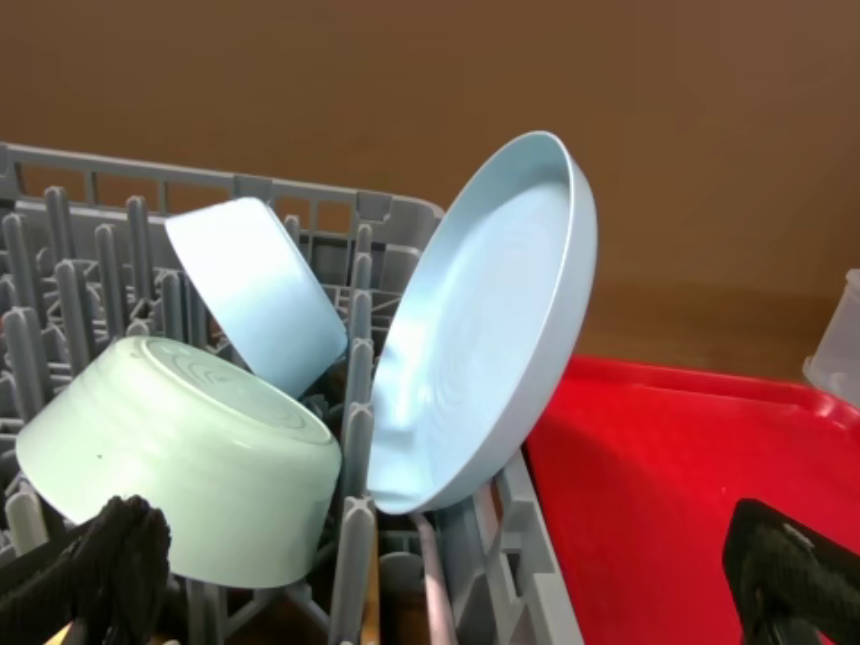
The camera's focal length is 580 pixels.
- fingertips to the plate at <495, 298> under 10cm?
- no
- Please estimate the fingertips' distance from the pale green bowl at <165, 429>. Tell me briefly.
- From the fingertips, the distance to the pale green bowl at <165, 429> comes to 12.2cm.
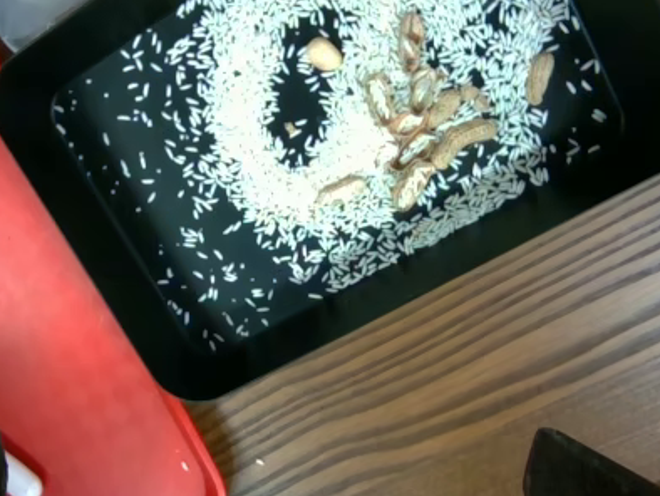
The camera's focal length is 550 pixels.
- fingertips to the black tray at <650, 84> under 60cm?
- yes
